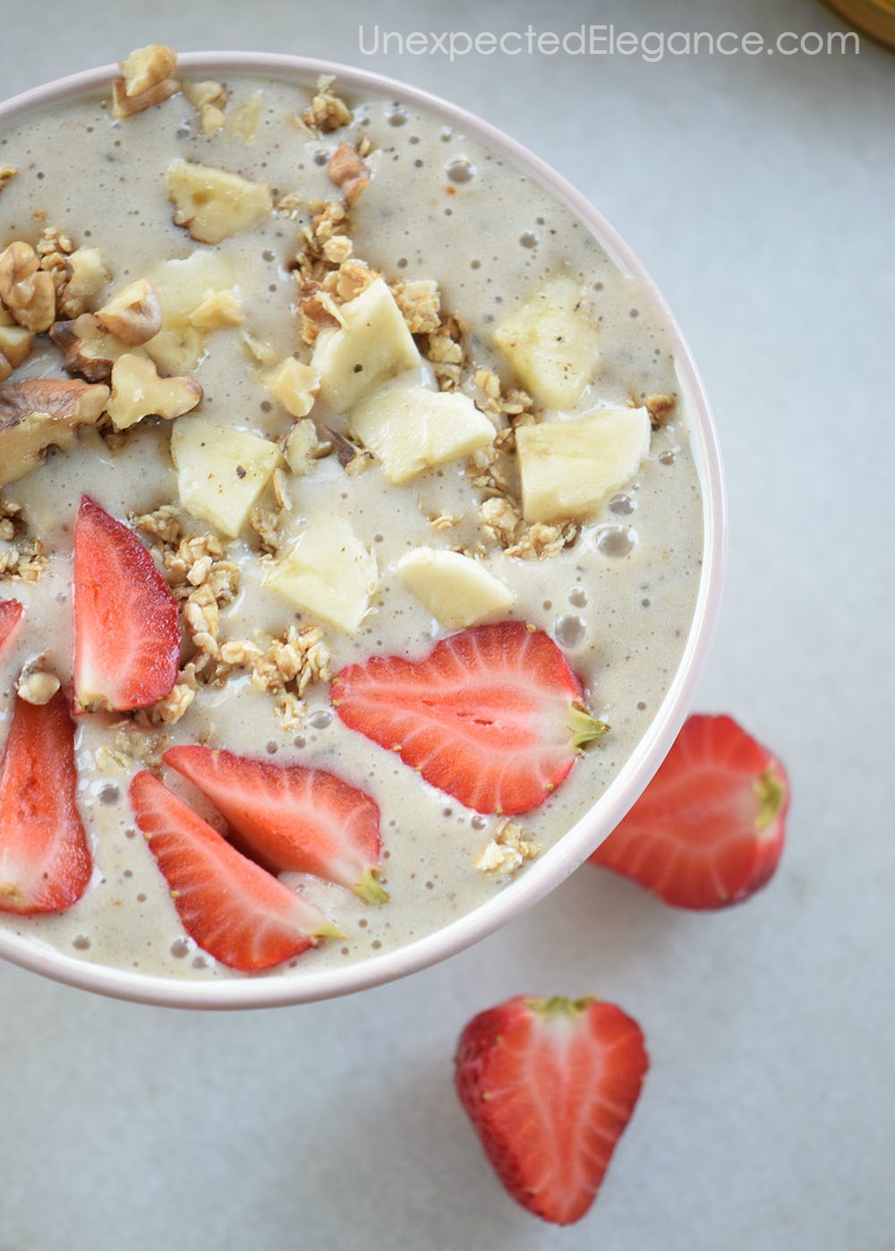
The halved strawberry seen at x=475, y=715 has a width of 3 centimetres.
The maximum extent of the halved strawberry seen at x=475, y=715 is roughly 4 centimetres.
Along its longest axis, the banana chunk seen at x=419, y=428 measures 2 centimetres.
